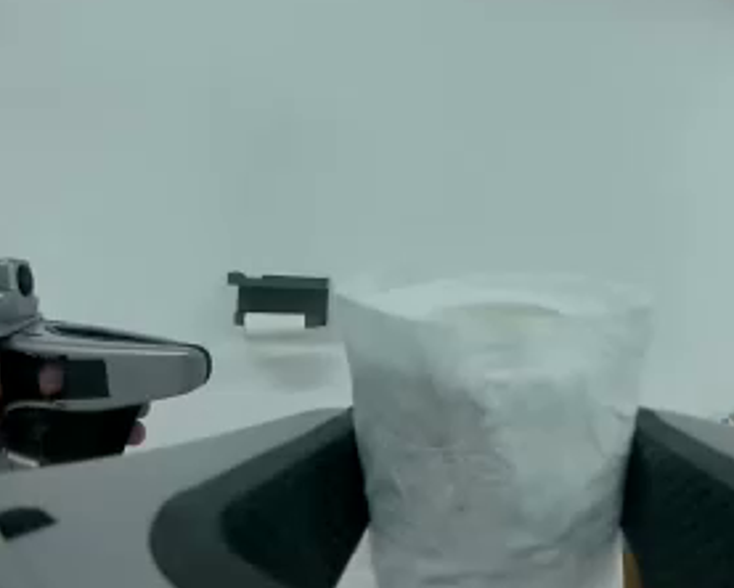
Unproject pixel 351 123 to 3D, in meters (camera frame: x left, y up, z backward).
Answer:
(0.045, 0.346, -0.789)

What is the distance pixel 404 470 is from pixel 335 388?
76.2cm

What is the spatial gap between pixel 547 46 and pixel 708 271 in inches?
31.97

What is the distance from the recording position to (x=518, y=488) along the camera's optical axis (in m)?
0.082

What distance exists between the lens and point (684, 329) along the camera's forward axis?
2.930ft

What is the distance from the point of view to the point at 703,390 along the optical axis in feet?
3.004

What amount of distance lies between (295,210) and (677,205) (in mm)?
989

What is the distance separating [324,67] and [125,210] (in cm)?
49.4

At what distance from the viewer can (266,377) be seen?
2.719 ft

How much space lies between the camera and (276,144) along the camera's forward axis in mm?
785

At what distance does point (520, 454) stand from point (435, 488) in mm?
22

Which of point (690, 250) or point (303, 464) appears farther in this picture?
point (690, 250)

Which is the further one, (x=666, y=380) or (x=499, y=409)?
(x=666, y=380)

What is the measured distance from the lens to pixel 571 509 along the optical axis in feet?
0.274

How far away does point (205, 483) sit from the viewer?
0.240 feet

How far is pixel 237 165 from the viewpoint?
78.5cm

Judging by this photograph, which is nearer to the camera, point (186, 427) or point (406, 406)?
point (406, 406)

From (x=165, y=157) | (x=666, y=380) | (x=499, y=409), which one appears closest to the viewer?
(x=499, y=409)

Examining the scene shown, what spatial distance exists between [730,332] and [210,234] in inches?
55.73

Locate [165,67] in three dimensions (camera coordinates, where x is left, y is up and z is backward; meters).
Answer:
(0.447, 0.442, -0.757)

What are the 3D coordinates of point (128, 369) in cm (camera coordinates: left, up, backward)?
(11.0, -3.7, -18.5)

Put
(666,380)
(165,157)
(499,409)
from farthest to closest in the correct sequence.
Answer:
(666,380) → (165,157) → (499,409)

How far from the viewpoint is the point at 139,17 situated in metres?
0.741
